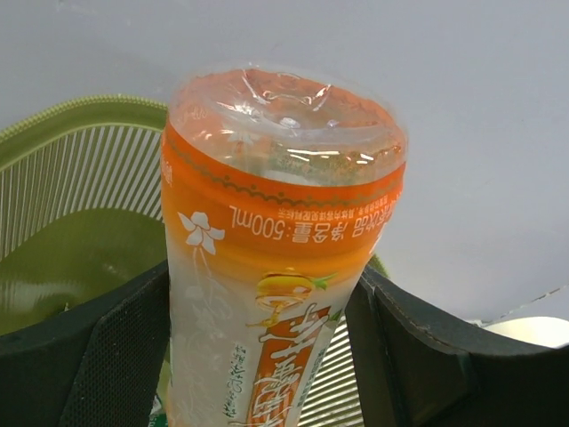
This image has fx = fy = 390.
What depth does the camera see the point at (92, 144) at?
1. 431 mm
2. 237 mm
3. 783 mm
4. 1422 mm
2
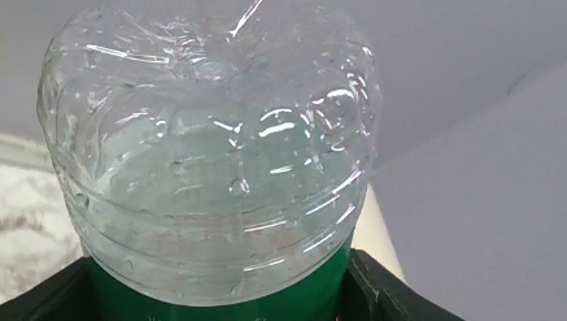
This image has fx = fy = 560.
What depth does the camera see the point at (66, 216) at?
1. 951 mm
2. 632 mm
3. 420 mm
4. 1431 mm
2
